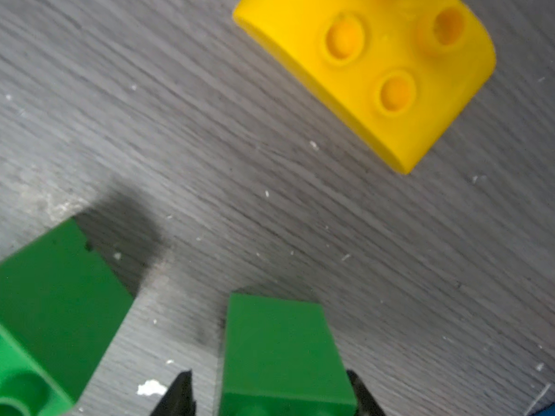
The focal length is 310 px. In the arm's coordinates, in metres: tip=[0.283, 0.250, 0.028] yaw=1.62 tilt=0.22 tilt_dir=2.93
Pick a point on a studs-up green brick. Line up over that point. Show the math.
Studs-up green brick: pixel (286, 392)
Going straight down, the gripper lands at: (275, 386)
Offset right in the picture ≈ 0.001 m
Offset up in the picture ≈ 0.019 m
Picture right, in the arm's axes = (cos(yaw), sin(yaw)) = (cos(1.62), sin(1.62)) = (-0.049, 0.999)
Picture up, in the arm's axes = (-sin(yaw), cos(yaw)) = (-0.999, -0.049)
Move = offset right * picture right + offset up * picture up = 0.001 * (-0.049, 0.999) + 0.019 * (-0.999, -0.049) = (-0.019, 0.000) m
Goal = tip + move = (0.283, 0.250) + (-0.019, 0.000) = (0.264, 0.250) m
Length of the move = sqrt((-0.019)^2 + 0.000^2) = 0.019 m
Lined up before the move (within 0.02 m)? 0.019 < 0.02, so yes
